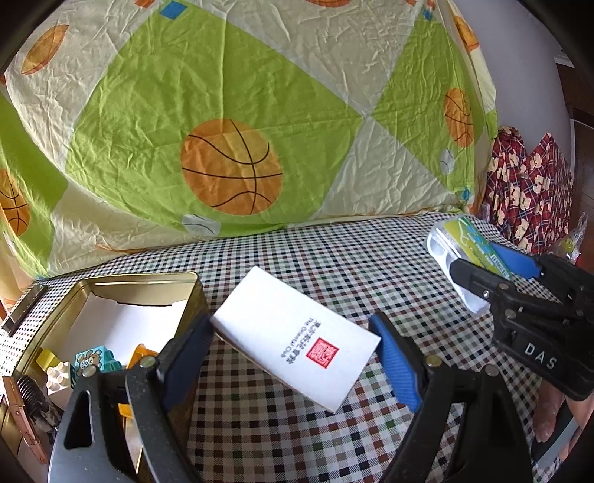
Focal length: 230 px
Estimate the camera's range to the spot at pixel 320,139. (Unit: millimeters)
331 millimeters
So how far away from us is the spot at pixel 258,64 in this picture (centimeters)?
25 centimeters
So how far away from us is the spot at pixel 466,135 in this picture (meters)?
0.38 meters
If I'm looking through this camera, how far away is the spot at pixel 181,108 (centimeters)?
25 centimeters
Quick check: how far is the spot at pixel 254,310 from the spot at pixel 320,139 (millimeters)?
316 millimeters
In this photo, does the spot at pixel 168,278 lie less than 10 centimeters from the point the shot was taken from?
no
